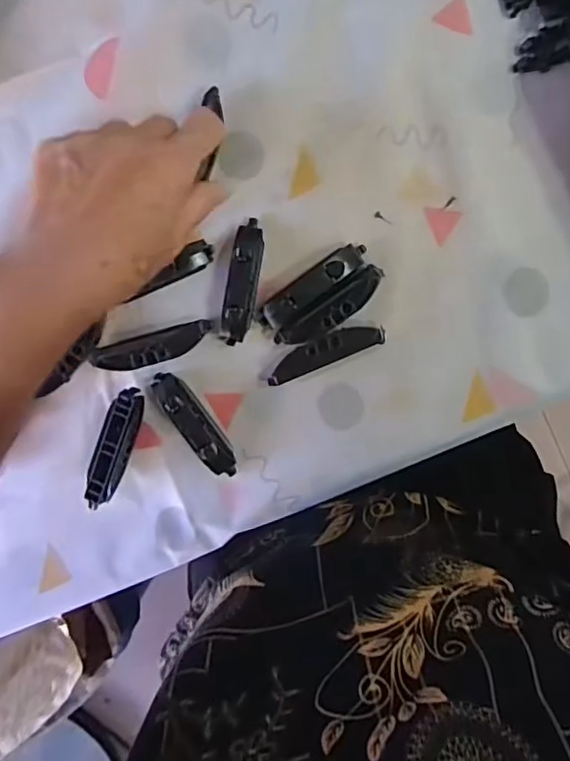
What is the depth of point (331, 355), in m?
0.373
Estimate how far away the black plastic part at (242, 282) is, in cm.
37.6
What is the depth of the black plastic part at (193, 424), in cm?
38.1
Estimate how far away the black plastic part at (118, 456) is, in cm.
38.5
